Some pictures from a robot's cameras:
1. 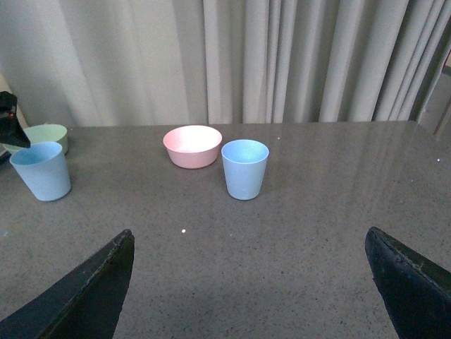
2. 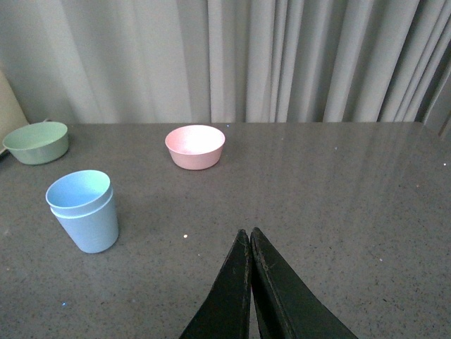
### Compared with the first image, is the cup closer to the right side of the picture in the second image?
No.

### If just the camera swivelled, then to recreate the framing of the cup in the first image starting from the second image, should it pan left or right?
Left.

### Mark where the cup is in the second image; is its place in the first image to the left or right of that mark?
Right.

